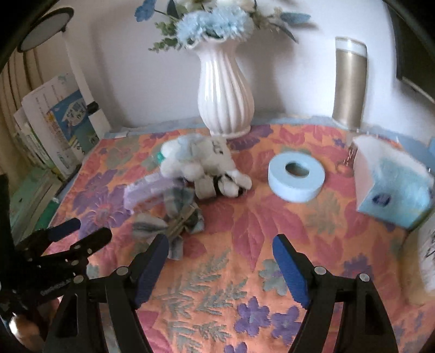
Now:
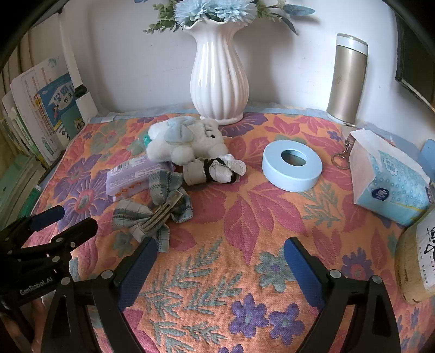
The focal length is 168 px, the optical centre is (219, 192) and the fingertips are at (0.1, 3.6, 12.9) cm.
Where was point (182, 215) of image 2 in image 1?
[194, 226]
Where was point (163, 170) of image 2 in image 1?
[176, 186]
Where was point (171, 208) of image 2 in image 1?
[185, 221]
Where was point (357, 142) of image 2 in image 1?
[359, 149]
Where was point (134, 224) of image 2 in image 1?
[151, 236]
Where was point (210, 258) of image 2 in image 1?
[219, 265]
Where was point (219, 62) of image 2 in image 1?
[223, 78]
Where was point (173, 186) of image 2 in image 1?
[186, 200]
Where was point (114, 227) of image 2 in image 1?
[133, 238]
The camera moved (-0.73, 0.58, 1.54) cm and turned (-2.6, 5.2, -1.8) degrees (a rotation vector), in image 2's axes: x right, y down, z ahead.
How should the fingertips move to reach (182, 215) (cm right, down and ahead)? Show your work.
Match in image 1: (194, 226)
Lens distortion: small
Without the rotation = (194, 226) rotated by (2.6, -5.2, 1.8) degrees = (177, 218)
Disparity in x = 177 - 182 = -5 px, too small to triangulate
Estimated depth ≈ 14.3 cm
Right of the camera ≈ -3.3 cm
Down from the camera ≈ 1.9 cm
From the fingertips = (right, down, depth) - fingertips = (-3.3, 1.9, 14.3) - (0.1, 3.6, 12.9) = (-3.4, -1.7, 1.4) cm
Between the fingers? no
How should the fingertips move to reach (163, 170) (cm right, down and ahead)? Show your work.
Match in image 1: (176, 186)
Lens distortion: small
Without the rotation = (176, 186) rotated by (2.6, -5.2, 1.8) degrees = (160, 176)
Disparity in y = 176 - 170 = 6 px, too small to triangulate
Estimated depth ≈ 16.7 cm
Right of the camera ≈ -5.8 cm
Down from the camera ≈ -2.4 cm
From the fingertips = (right, down, depth) - fingertips = (-5.8, -2.4, 16.7) - (0.1, 3.6, 12.9) = (-5.9, -6.0, 3.8) cm
Between the fingers? no
